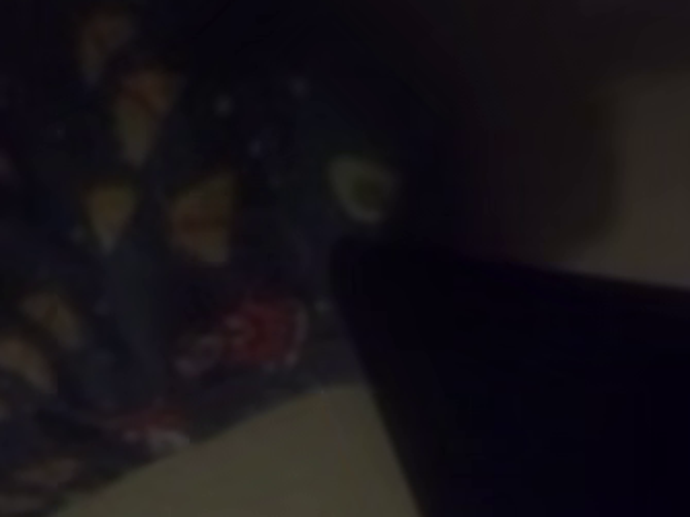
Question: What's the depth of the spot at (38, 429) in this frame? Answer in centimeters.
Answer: 17.2 cm

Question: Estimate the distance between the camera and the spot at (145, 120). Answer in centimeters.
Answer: 12.5 cm

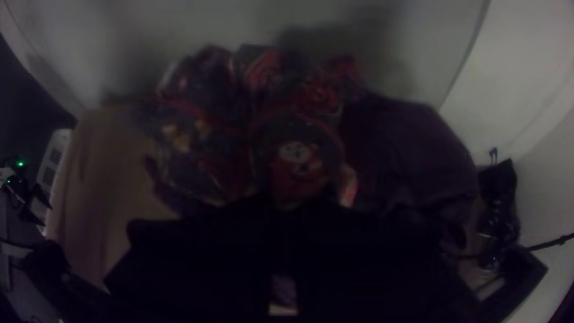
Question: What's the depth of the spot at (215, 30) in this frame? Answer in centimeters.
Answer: 45.1 cm

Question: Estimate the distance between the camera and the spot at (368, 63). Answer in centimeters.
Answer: 50.1 cm

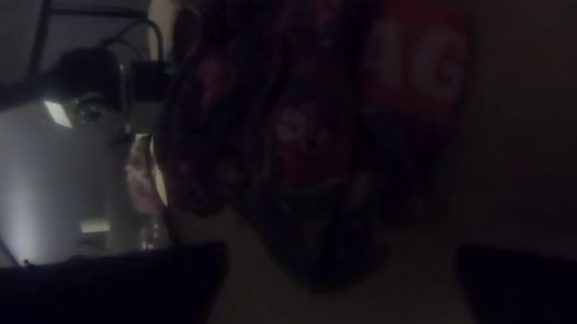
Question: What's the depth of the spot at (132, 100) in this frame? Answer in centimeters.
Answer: 39.7 cm

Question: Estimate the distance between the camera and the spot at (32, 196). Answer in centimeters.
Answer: 278.7 cm

